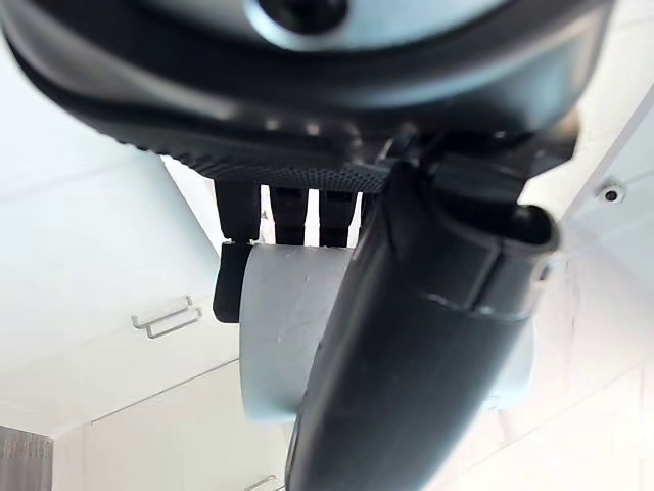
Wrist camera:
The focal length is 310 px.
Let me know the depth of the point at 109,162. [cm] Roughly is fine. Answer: 47 centimeters
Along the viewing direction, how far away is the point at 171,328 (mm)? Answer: 798 millimeters
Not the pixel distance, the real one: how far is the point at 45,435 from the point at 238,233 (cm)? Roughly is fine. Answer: 128 centimeters
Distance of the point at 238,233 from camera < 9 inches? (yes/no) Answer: Yes
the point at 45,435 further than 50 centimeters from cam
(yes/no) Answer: Yes
